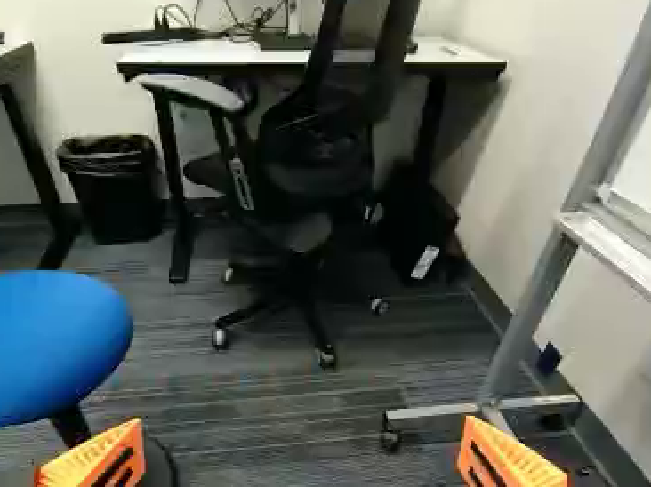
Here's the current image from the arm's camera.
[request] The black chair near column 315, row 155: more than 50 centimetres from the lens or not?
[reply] Yes.
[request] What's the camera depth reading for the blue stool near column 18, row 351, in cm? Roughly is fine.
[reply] 54 centimetres.
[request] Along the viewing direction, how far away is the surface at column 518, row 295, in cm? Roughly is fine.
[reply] 147 centimetres.
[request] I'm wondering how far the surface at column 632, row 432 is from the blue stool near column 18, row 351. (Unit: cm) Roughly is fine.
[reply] 130 centimetres.
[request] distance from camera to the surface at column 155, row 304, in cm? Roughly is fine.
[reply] 157 centimetres.
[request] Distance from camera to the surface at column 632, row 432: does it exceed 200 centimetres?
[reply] No.
